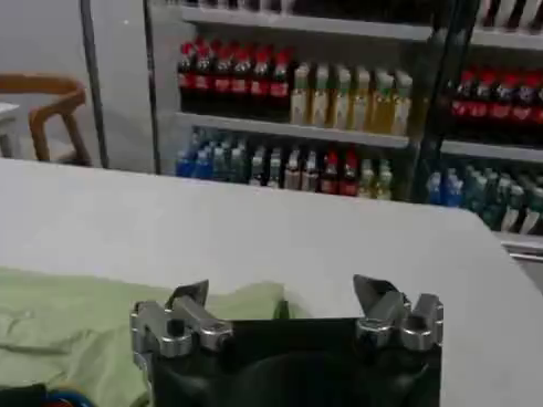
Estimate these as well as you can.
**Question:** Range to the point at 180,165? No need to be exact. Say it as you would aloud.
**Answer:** One hundred forty-seven centimetres

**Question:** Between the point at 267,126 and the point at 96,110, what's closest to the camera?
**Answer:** The point at 267,126

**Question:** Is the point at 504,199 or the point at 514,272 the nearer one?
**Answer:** The point at 514,272

